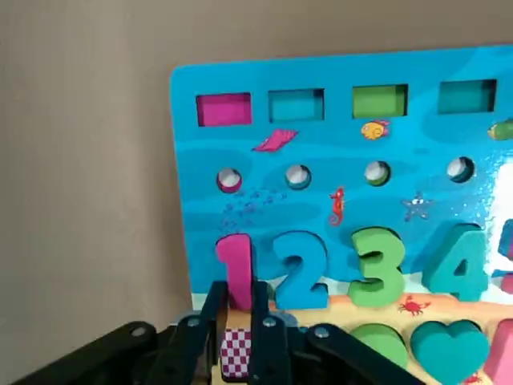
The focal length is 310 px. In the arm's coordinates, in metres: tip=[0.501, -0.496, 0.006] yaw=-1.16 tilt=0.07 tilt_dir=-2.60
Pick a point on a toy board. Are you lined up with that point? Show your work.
Toy board: pixel (346, 180)
Where the gripper would land: (241, 297)
Gap right in the image ≈ 0.051 m
Gap up in the image ≈ 0.059 m
Image right, in the arm's axes = (cos(yaw), sin(yaw)) = (cos(-1.16), sin(-1.16)) = (0.399, -0.917)
Image up, in the arm's axes = (-sin(yaw), cos(yaw)) = (0.917, 0.399)
Move = gap right × image right + gap up × image up = 0.051 × (0.399, -0.917) + 0.059 × (0.917, 0.399) = (0.074, -0.023) m
Target = tip + move = (0.501, -0.496) + (0.074, -0.023) = (0.575, -0.519) m
Length of the move = √(0.074² + (-0.023)²) = 0.077 m
Lined up (within 0.02 m)? 0.077 ≥ 0.02, so no
